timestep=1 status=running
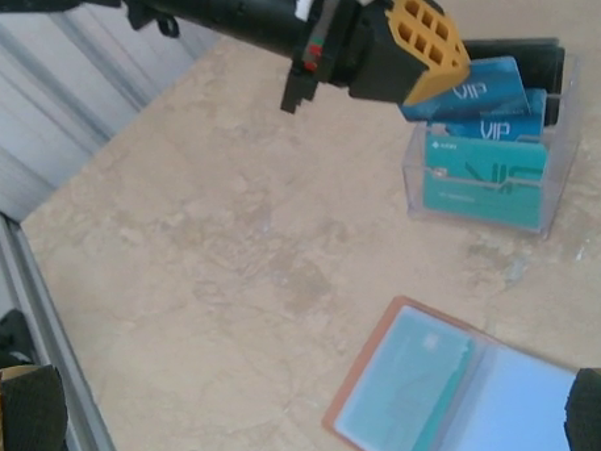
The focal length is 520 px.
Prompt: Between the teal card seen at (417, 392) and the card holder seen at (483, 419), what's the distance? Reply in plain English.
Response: approx 0.043 metres

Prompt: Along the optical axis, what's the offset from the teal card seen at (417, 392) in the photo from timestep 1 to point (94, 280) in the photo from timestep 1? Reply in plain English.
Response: 0.223 metres more distance.

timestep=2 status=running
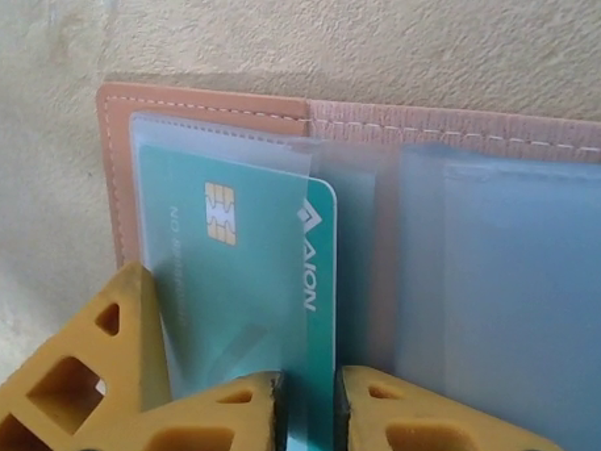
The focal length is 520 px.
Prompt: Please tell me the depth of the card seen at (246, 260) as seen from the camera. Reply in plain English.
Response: Estimated at 0.095 metres.

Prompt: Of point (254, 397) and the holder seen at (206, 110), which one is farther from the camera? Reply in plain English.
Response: It would be the holder seen at (206, 110).

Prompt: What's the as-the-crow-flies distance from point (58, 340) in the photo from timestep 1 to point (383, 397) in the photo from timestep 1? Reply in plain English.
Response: Approximately 0.349 metres.

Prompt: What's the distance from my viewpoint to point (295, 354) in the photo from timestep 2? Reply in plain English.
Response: I'd say 0.092 metres.

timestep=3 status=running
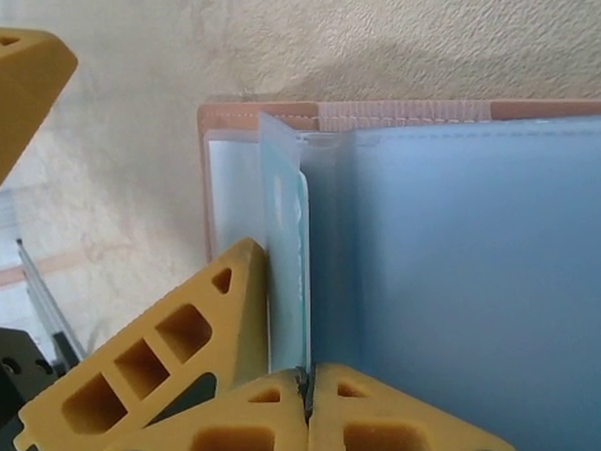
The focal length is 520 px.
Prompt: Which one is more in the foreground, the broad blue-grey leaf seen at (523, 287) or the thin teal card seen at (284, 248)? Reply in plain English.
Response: The broad blue-grey leaf, I think.

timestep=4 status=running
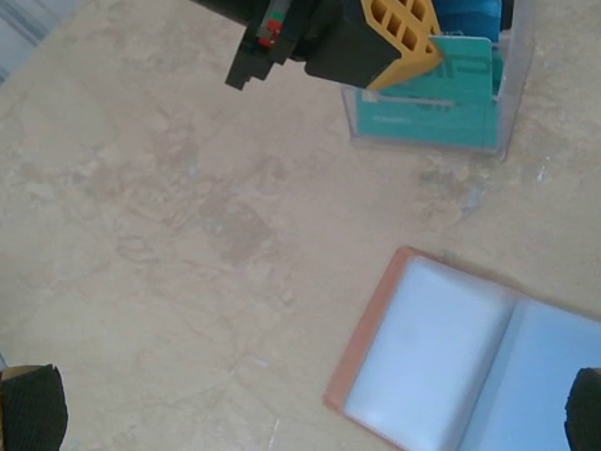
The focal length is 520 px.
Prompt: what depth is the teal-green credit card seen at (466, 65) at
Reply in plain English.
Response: That's 0.288 metres.

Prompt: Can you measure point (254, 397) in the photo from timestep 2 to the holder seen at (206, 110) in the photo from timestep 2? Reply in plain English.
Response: That's roughly 0.055 metres.

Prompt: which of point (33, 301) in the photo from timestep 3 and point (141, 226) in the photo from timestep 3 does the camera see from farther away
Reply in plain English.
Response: Point (33, 301) in the photo from timestep 3 is more distant.

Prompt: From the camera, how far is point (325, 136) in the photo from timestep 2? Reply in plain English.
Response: About 0.089 metres.

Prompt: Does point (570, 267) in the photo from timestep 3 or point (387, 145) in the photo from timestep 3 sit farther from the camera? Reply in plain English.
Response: Point (387, 145) in the photo from timestep 3 lies farther out.

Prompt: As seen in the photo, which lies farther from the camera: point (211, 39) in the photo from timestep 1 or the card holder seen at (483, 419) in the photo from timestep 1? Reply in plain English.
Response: Looks like point (211, 39) in the photo from timestep 1.

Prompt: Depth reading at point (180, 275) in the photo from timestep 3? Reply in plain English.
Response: Maybe 0.213 metres.

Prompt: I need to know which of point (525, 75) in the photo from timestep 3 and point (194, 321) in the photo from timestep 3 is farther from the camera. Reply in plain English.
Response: I think point (194, 321) in the photo from timestep 3.

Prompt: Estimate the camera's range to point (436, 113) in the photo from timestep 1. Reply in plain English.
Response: 0.373 metres from the camera.

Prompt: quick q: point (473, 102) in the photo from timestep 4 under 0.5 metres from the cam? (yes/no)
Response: Yes

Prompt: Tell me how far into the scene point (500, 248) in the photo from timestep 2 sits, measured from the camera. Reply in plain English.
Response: It's 0.074 metres away.

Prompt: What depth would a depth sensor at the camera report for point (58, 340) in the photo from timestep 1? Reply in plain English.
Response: 0.525 metres, roughly.

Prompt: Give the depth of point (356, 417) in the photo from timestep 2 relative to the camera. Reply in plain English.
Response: The camera is 0.073 metres from point (356, 417) in the photo from timestep 2.

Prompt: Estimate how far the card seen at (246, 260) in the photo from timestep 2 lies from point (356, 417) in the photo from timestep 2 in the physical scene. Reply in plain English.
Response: Estimated: 0.035 metres.

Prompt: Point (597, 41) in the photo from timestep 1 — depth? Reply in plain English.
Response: Maybe 0.427 metres.

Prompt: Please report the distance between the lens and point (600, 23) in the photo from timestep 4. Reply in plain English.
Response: Around 0.330 metres.

